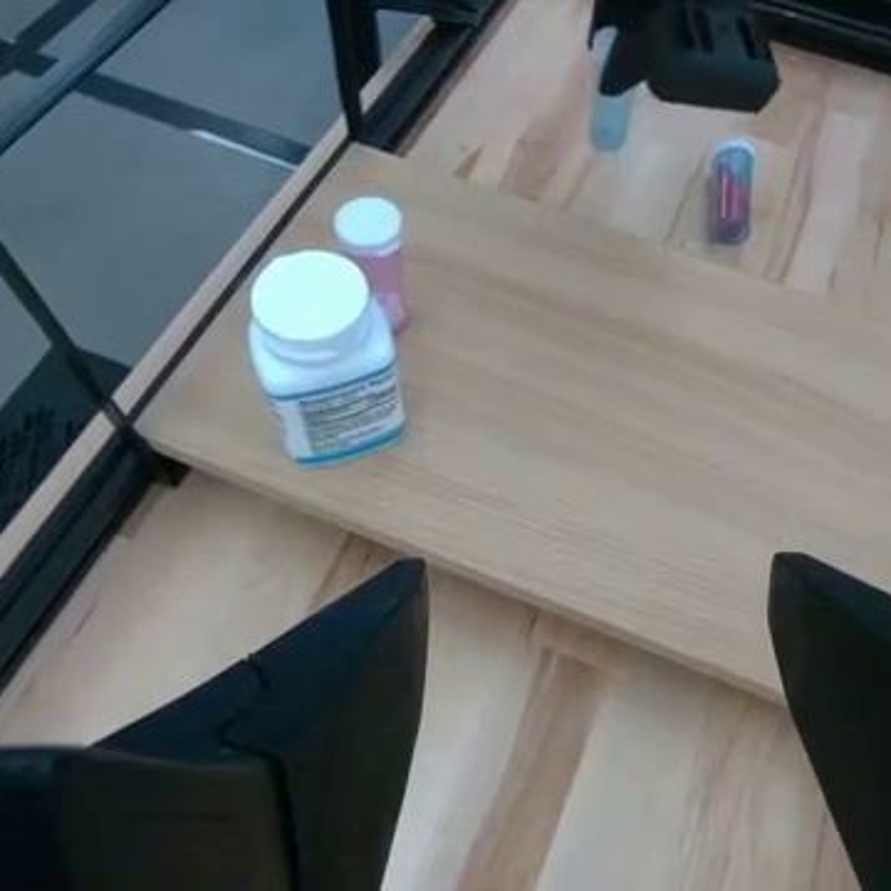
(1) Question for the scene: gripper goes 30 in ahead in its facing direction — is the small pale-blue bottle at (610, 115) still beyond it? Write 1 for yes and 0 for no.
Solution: 0
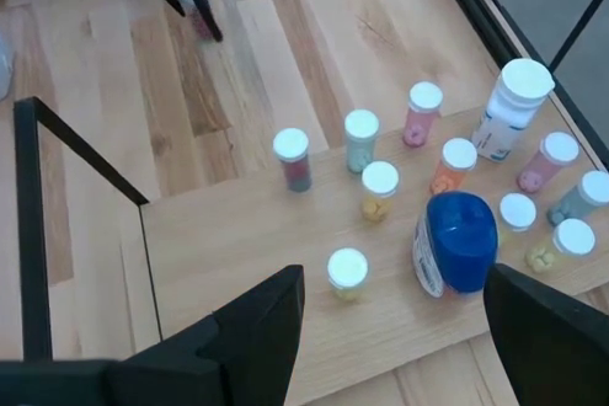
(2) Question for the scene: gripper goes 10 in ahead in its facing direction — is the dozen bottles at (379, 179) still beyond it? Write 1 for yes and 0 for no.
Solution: 0
